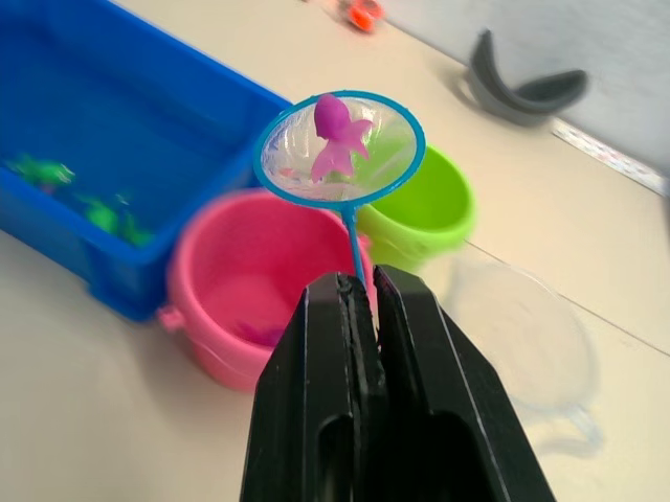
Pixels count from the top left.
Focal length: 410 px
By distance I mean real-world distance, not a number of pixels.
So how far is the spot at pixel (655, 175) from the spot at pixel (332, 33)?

That's roughly 60.7 cm.

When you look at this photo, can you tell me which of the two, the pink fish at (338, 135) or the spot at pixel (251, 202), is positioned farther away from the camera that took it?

The spot at pixel (251, 202), it's more distant.

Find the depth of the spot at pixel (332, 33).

60.3 cm from the camera.

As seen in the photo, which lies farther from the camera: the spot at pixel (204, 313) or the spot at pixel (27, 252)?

That would be the spot at pixel (27, 252).

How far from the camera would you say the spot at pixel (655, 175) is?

Looks like 70.8 cm.

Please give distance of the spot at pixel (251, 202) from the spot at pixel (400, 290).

It comes to 17.9 cm.

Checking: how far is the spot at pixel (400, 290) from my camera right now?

The depth is 7.5 cm.

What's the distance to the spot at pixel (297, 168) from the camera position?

Approximately 17.1 cm.

